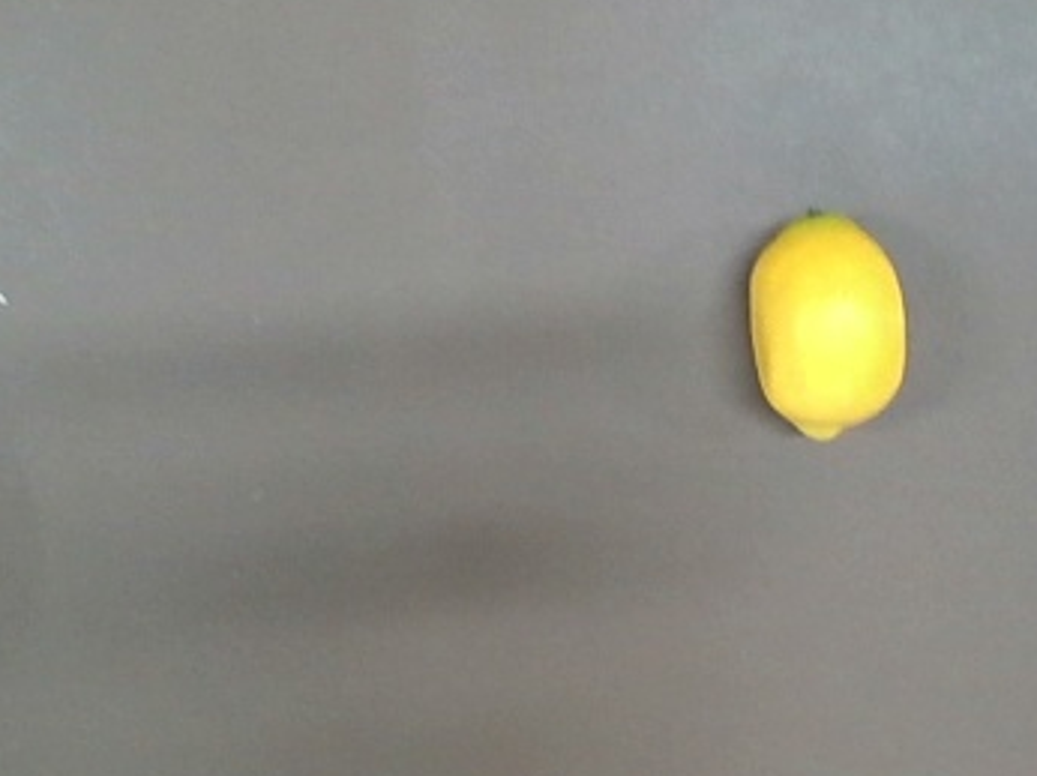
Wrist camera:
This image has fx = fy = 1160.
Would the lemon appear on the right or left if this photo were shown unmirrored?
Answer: Right.
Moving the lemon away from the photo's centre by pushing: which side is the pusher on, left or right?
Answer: Left.
